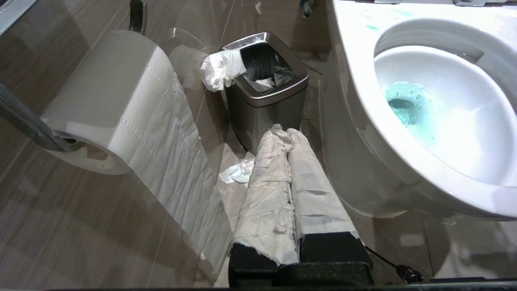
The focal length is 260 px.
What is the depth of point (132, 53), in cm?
22.0
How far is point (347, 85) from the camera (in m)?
0.503
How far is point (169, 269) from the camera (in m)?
0.553
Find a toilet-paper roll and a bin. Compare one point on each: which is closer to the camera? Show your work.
Toilet-paper roll: at (119, 108), depth ≈ 20.4 cm
Bin: at (263, 106), depth ≈ 64.5 cm
Depths: 20.4 < 64.5
Answer: toilet-paper roll
